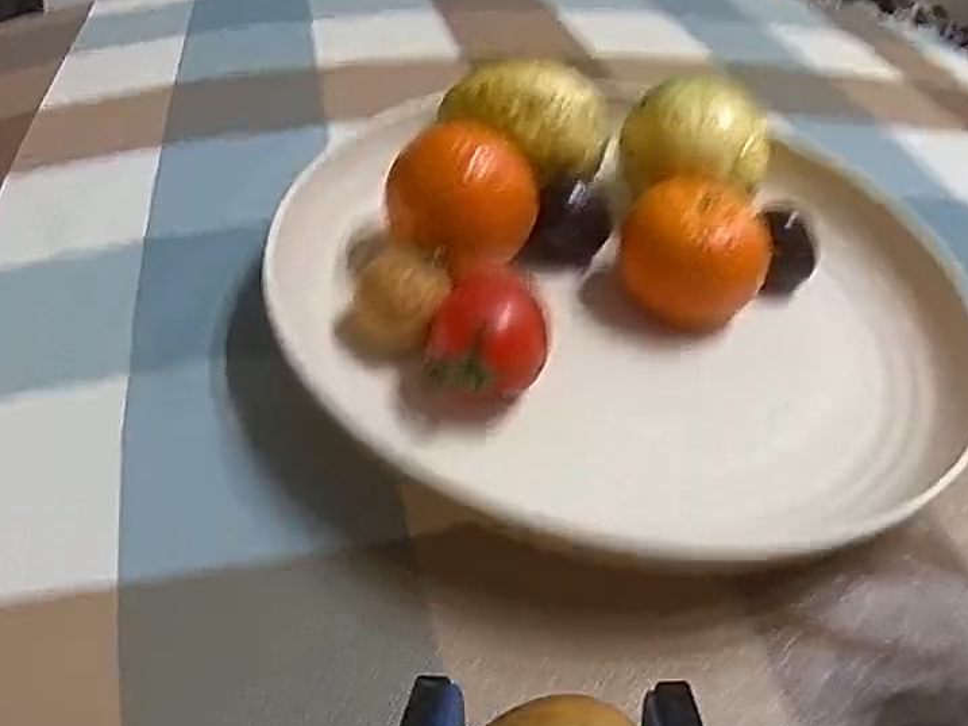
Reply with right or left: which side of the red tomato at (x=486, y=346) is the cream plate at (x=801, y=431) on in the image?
right

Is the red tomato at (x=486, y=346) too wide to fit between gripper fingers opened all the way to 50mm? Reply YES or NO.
NO

